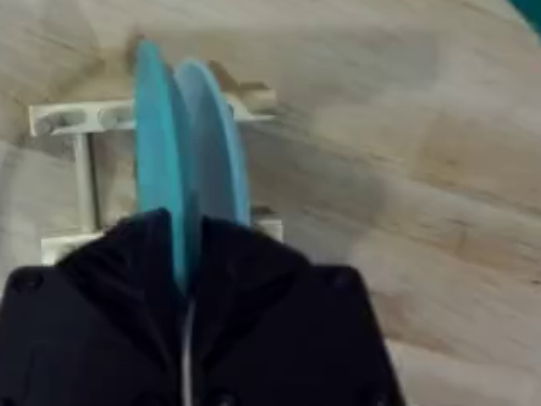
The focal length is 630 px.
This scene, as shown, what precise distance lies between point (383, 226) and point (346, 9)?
0.121m

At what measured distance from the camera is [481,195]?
37.8 centimetres

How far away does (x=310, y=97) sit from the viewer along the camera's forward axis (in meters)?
0.345

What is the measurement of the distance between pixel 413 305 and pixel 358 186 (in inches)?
3.06

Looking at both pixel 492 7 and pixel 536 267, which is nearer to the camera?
pixel 492 7

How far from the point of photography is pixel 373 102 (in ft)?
1.160

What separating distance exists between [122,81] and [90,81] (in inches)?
0.66

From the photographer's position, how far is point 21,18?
0.302 meters

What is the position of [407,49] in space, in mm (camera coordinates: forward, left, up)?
(354, -74, 84)

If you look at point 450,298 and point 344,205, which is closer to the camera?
point 344,205

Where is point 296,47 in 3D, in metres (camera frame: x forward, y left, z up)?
(0.339, -0.013, 0.083)

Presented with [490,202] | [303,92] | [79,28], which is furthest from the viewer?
[490,202]

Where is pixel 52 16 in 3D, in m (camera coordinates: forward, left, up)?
(0.305, 0.111, 0.095)

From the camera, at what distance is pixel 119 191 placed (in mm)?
326

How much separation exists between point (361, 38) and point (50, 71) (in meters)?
0.166

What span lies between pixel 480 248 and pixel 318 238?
0.096 meters

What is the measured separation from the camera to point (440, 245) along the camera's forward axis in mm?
377

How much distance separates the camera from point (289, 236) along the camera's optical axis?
13.98 inches

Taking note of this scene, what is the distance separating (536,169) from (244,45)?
18.3cm

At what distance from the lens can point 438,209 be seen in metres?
0.373

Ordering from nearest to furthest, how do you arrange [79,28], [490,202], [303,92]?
[79,28]
[303,92]
[490,202]

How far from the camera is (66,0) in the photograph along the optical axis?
30.6 centimetres
